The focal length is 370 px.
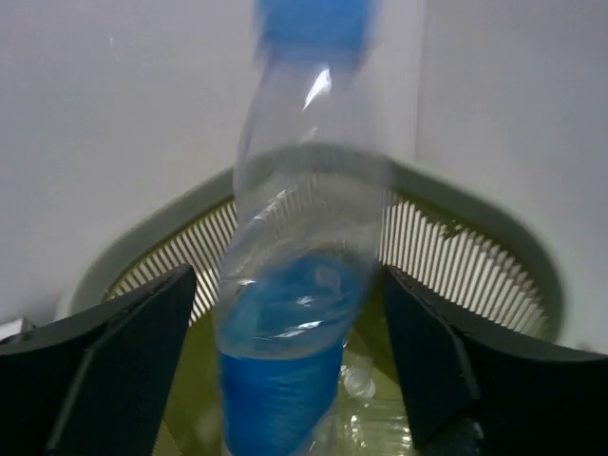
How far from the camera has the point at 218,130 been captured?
53.4cm

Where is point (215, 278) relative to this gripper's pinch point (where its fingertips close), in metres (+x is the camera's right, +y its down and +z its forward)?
(-0.073, 0.023, 0.180)

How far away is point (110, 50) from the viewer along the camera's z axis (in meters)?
0.43

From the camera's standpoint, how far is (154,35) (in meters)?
0.44

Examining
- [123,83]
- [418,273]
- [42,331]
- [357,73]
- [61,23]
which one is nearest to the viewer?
[42,331]

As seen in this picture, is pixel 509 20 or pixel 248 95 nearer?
pixel 509 20

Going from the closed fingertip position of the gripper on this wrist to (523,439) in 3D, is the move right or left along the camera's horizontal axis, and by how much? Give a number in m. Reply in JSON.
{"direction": "right", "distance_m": 0.043}

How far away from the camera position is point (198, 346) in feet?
1.07

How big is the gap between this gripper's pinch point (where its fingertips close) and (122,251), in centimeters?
16.4

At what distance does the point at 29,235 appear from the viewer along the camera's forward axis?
1.739 feet

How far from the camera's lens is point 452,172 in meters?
0.60

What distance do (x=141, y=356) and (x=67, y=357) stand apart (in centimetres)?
3.3

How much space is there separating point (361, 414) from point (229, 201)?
0.924 feet

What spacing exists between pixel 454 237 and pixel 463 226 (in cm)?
1.2

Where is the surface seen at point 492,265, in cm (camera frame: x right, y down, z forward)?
(12.4, 2.1, 24.4)

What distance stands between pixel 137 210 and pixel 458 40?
0.51 meters

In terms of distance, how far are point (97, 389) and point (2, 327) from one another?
702mm

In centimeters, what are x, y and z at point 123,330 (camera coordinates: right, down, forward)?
(-4.5, 2.4, 9.3)

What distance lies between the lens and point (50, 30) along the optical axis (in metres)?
0.40

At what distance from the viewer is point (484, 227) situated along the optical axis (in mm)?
244

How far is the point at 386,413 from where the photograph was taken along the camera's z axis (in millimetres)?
411

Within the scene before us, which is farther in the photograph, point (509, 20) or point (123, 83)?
point (123, 83)

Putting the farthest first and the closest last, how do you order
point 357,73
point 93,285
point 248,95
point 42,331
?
point 357,73, point 248,95, point 93,285, point 42,331

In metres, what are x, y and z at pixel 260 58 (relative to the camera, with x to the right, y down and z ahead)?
(-0.058, -0.234, 0.494)

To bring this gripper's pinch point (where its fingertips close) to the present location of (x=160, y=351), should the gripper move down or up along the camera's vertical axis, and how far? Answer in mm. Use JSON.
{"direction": "down", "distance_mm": 20}

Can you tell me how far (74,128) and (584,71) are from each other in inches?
22.27

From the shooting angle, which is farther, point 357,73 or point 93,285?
point 357,73
